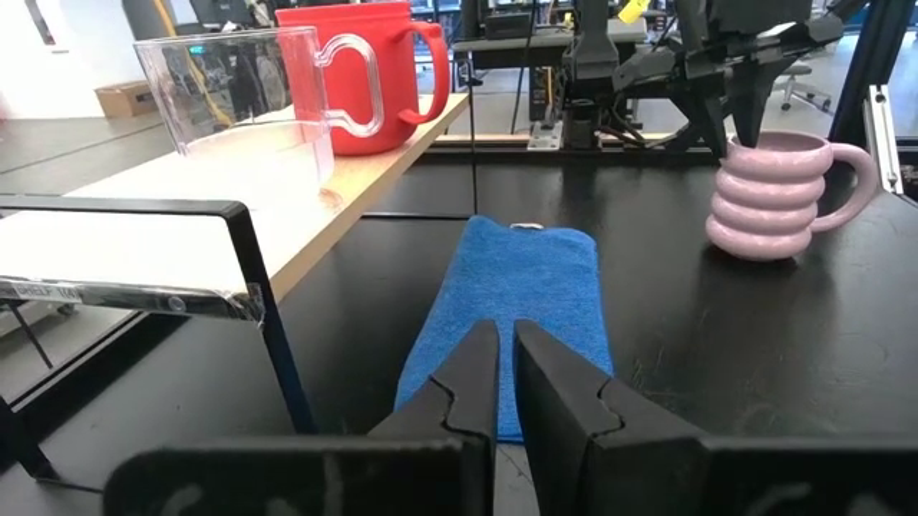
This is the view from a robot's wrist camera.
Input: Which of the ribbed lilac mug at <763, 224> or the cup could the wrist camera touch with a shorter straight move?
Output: the cup
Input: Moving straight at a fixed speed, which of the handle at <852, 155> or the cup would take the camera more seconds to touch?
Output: the handle
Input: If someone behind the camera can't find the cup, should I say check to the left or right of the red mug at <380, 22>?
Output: left
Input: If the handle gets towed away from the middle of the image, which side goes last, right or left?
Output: left
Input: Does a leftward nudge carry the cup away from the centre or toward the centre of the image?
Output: away from the centre
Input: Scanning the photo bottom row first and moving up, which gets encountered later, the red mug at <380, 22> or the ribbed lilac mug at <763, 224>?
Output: the red mug
